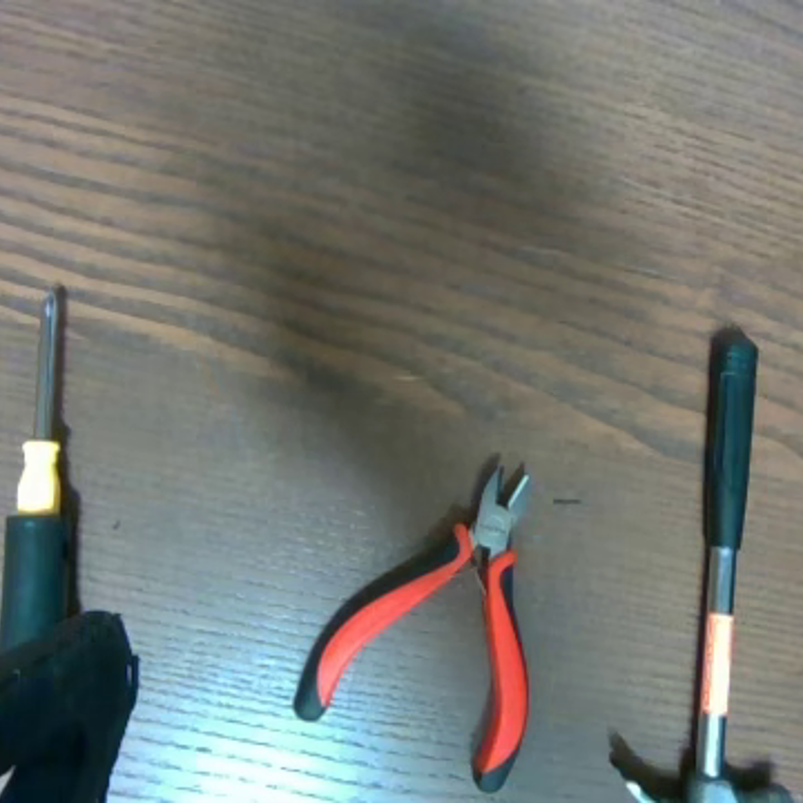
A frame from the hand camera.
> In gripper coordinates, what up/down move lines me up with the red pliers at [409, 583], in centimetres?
The up/down offset of the red pliers at [409, 583] from the tool axis, in the gripper frame, is 9.5 centimetres down.
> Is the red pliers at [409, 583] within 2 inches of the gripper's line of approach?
no
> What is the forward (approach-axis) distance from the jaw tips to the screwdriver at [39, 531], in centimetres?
Looks like 11.3 centimetres.
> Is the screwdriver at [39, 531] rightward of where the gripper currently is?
no
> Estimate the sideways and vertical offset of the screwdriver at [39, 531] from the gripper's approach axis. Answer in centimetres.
Go 14.0 centimetres to the left and 6.3 centimetres down.
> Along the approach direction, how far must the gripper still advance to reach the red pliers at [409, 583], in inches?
About 5.0 inches along the axis.
